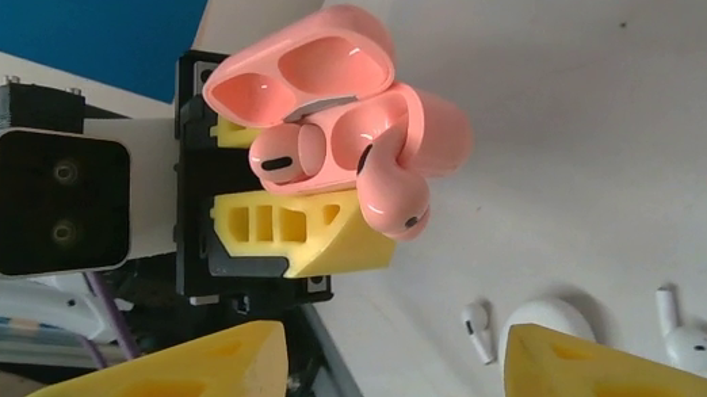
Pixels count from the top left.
Moving the gripper left: does that take it away from the seated earbud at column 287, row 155?
Nope.
gripper right or left of the lid?
Right.
Vertical direction only, in the image: which way is the seated earbud from the lid, up or down?
Down.
Would the fingertips overshoot the seated earbud if the gripper advanced 100 mm?
Yep.
